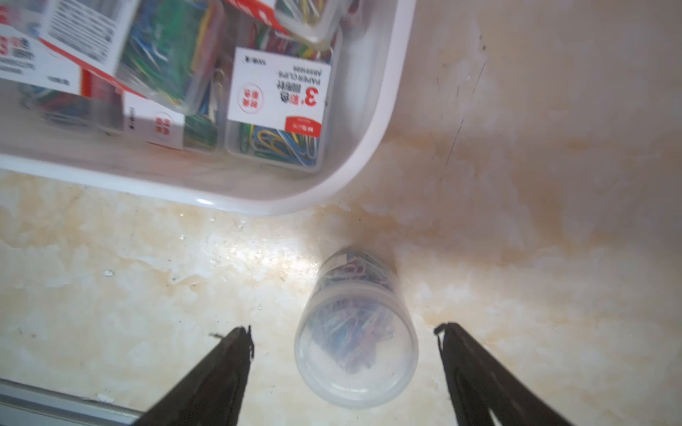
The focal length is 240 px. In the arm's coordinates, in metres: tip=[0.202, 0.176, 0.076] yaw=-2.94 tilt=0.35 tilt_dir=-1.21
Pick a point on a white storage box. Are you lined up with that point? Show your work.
White storage box: pixel (164, 179)
Spot straight below the gripper: (346, 315)
Offset right in the image ≈ -0.075 m
Offset up in the image ≈ 0.060 m
Image right, in the arm's axes = (cos(yaw), sin(yaw)) = (cos(-2.94), sin(-2.94)) = (-0.980, -0.200)
Image up, in the arm's axes = (-sin(yaw), cos(yaw)) = (0.200, -0.980)
Move = offset right * image right + offset up * image up = -0.075 * (-0.980, -0.200) + 0.060 * (0.200, -0.980) = (0.085, -0.044) m
Goal = tip + move = (0.202, 0.176) + (0.085, -0.044) = (0.287, 0.132) m
Distance to move = sqrt(0.085^2 + (-0.044)^2) = 0.096 m
Lined up (within 0.02 m)? 0.096 >= 0.02, so no
